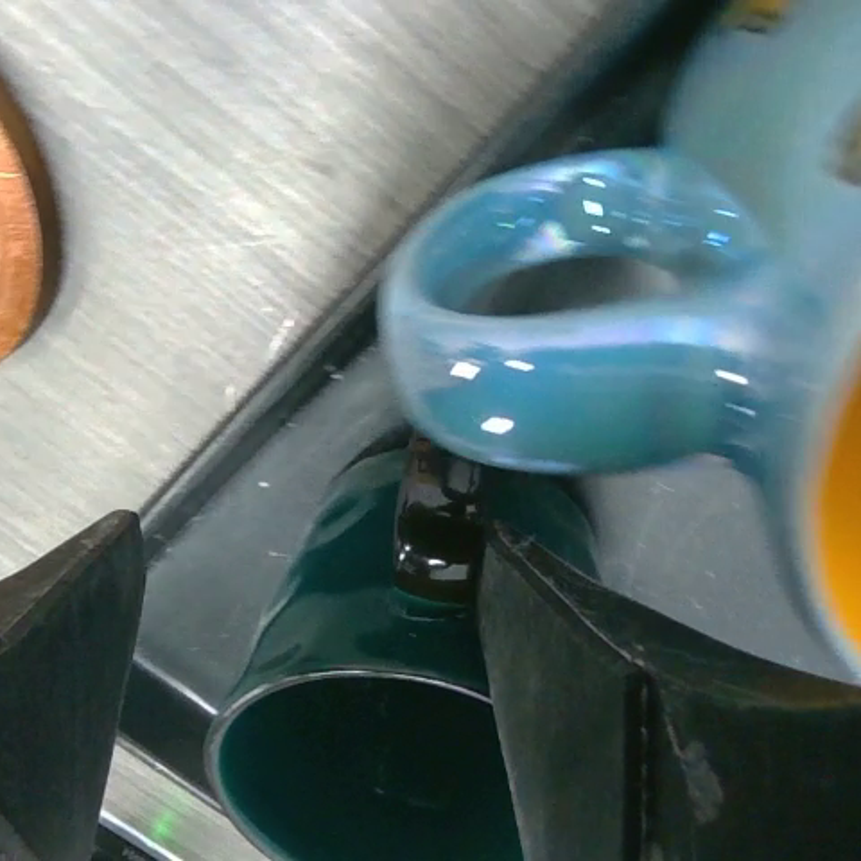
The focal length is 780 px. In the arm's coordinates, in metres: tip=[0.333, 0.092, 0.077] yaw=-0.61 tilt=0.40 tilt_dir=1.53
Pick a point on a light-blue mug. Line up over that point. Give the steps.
Light-blue mug: at (854, 201)
Where the gripper would land: (365, 380)
Gap right in the image ≈ 0.057 m
Gap up in the image ≈ 0.077 m
Image right, in the arm's axes = (cos(yaw), sin(yaw)) = (cos(-0.61), sin(-0.61)) = (0.820, -0.573)
Image up, in the arm's axes = (-sin(yaw), cos(yaw)) = (0.573, 0.820)
Move = gap right × image right + gap up × image up = 0.057 × (0.820, -0.573) + 0.077 × (0.573, 0.820) = (0.091, 0.030) m
New position = tip + move = (0.333, 0.092) + (0.091, 0.030) = (0.424, 0.122) m
Length of the move = √(0.091² + 0.030²) = 0.096 m
Lined up to begin with (within 0.02 m)? 0.096 ≥ 0.02, so no
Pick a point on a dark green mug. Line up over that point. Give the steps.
Dark green mug: at (354, 736)
Where the gripper would land: (365, 380)
Gap right in the image ≈ 0.007 m
Gap up in the image ≈ -0.083 m
Image right, in the arm's axes = (cos(yaw), sin(yaw)) = (cos(-0.61), sin(-0.61)) = (0.820, -0.573)
Image up, in the arm's axes = (-sin(yaw), cos(yaw)) = (0.573, 0.820)
Move = gap right × image right + gap up × image up = 0.007 × (0.820, -0.573) + (-0.083) × (0.573, 0.820) = (-0.042, -0.072) m
New position = tip + move = (0.333, 0.092) + (-0.042, -0.072) = (0.291, 0.020) m
Length of the move = √((-0.042)² + (-0.072)²) = 0.083 m
Lined up to begin with (within 0.02 m)? 0.083 ≥ 0.02, so no
